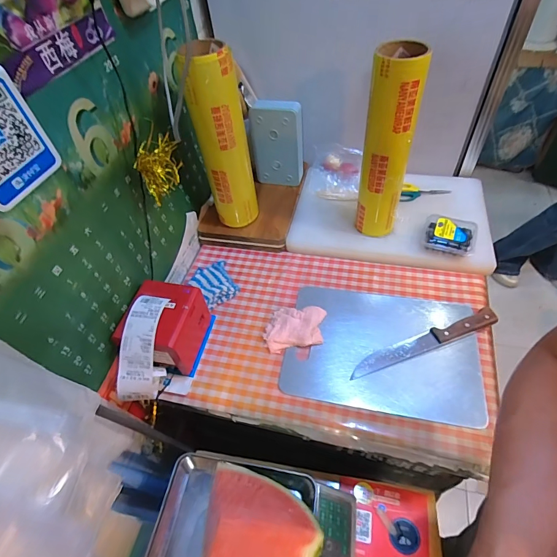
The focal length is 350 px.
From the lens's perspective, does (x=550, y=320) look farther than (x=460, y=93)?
Yes

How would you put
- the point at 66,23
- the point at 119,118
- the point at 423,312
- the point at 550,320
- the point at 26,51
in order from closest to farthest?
the point at 26,51, the point at 66,23, the point at 119,118, the point at 423,312, the point at 550,320

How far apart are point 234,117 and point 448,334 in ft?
1.868

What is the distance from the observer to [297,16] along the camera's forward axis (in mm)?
1066

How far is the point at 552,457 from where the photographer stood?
0.307 m

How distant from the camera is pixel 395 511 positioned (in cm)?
64.5

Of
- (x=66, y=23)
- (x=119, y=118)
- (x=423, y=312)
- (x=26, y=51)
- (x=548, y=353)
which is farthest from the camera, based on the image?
(x=423, y=312)

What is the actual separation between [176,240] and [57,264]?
313mm

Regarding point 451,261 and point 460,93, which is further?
point 460,93

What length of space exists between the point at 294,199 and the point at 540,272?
1.508m

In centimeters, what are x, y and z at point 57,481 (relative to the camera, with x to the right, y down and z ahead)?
(-12.6, 11.6, 20.2)

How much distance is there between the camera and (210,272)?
79.9 centimetres

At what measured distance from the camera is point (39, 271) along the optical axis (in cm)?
46.5

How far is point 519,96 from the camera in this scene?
6.516 feet

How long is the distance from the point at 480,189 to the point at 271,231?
544 millimetres

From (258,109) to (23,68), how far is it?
20.13 inches

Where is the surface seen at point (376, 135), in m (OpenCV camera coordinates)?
(0.184, -0.269, 0.663)

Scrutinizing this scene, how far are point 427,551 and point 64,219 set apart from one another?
797 mm

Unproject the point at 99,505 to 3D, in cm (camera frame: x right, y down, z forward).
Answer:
(-14.9, 18.9, 29.4)

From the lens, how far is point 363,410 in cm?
59.0

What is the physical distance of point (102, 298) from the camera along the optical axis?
57.2 cm

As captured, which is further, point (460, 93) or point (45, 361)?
point (460, 93)

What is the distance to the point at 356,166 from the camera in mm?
948
